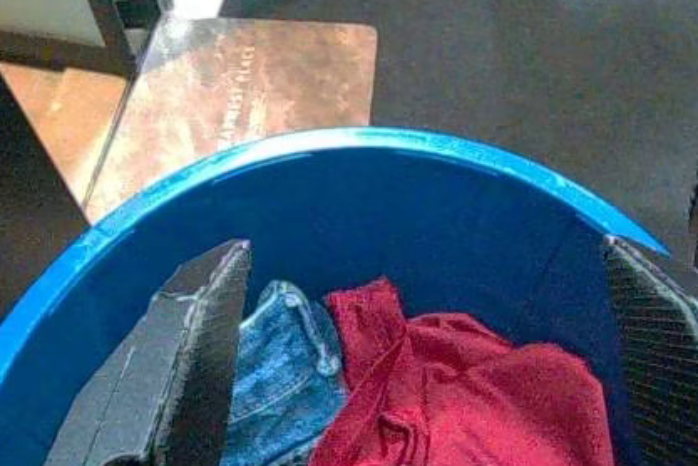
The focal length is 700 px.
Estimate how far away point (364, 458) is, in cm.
35.5
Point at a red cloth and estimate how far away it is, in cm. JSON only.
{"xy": [462, 465], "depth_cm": 35.2}
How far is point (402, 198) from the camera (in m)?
0.354
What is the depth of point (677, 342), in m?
0.085
